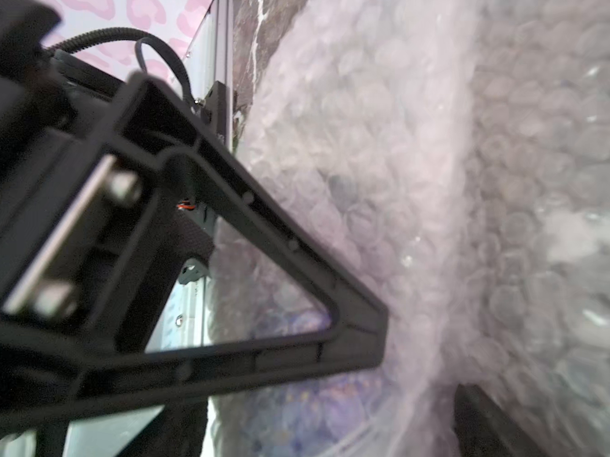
how far ahead along the gripper direction is the bubble wrap at <511, 122>
Report lengths in centimeters. -> 5.0 cm
To center the bubble wrap at <511, 122> on the gripper's axis, what sideways and vertical motion is required (centimeters)? -> 6.3 cm to the right, 6.9 cm up
